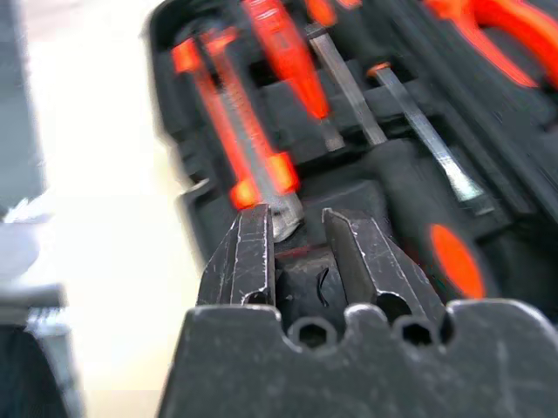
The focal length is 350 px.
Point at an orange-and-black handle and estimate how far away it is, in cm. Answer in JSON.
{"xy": [425, 211], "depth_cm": 14.9}
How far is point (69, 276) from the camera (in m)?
0.176
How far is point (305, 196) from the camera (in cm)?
17.0
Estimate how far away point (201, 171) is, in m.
0.164
